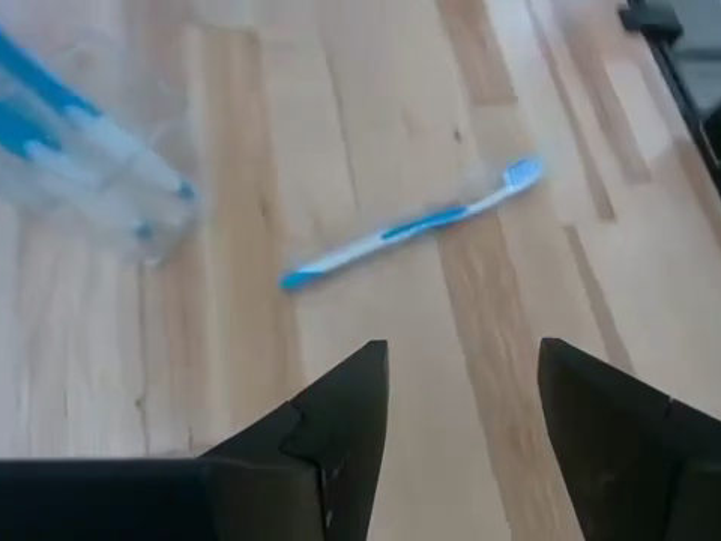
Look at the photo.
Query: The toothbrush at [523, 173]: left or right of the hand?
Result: Right
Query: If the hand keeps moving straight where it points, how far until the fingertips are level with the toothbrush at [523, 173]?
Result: 0.237 metres
